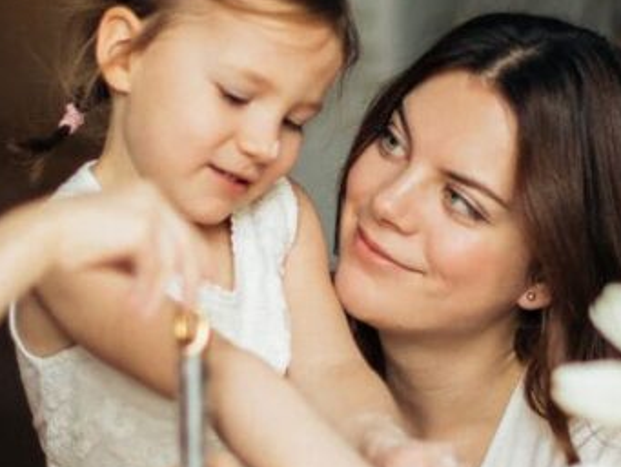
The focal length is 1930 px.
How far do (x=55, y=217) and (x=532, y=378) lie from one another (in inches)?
37.6

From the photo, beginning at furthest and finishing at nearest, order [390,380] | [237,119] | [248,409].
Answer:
1. [390,380]
2. [237,119]
3. [248,409]

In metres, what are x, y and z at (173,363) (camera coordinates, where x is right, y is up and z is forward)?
(-0.11, -0.11, 1.59)

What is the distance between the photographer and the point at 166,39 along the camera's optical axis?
1835 mm

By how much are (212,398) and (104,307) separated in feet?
0.65

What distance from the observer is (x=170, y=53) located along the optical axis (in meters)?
1.82

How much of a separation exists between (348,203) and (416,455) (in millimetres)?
537

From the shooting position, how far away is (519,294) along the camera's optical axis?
2.04 m

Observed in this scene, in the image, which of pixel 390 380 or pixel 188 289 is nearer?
pixel 188 289

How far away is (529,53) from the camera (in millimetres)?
2026

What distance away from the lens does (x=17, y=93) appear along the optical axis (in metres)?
3.16

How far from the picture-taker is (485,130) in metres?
1.98

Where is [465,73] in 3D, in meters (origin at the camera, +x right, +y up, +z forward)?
(0.16, 0.17, 2.03)

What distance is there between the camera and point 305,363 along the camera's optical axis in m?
1.91

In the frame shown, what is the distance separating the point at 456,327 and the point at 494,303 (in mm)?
47

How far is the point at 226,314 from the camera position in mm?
1869

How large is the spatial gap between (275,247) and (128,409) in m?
0.27

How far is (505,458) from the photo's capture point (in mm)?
1980

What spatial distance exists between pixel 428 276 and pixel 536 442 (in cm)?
21

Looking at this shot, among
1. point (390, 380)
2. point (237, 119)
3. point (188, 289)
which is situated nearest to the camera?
point (188, 289)

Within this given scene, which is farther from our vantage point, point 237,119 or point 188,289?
point 237,119

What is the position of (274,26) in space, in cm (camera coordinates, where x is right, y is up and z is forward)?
(-3, 19, 179)
